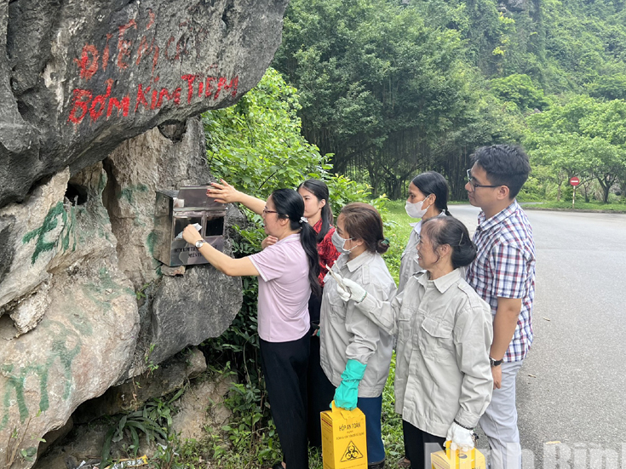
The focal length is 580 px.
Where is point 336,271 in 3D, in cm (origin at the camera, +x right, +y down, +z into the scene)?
(13, 22, 336)

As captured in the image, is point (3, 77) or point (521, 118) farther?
point (521, 118)

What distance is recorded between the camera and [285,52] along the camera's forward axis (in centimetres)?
2247

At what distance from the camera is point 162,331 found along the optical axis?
12.3 feet

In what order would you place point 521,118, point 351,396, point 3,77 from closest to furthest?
point 3,77, point 351,396, point 521,118

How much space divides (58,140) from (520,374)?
4992mm

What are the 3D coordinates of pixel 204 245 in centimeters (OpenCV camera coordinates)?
(-63, 7, 335)

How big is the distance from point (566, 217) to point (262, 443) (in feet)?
63.8

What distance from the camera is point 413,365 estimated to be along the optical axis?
10.6ft

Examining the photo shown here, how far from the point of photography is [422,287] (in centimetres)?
326

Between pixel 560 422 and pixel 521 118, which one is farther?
pixel 521 118

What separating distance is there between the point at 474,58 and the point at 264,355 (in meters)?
47.0

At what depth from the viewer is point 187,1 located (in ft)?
10.1

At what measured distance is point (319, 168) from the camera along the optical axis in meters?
6.72

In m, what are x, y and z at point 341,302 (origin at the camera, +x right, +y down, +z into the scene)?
(0.16, 0.40, 3.37)

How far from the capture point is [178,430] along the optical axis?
4.02 meters

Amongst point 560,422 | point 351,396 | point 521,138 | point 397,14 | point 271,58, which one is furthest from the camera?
point 521,138

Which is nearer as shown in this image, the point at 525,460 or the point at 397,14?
the point at 525,460

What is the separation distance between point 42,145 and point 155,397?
2097mm

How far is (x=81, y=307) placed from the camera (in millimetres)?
3391

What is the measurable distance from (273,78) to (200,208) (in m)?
5.74

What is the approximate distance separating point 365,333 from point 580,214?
21754 mm

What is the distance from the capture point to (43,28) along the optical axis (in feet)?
8.08
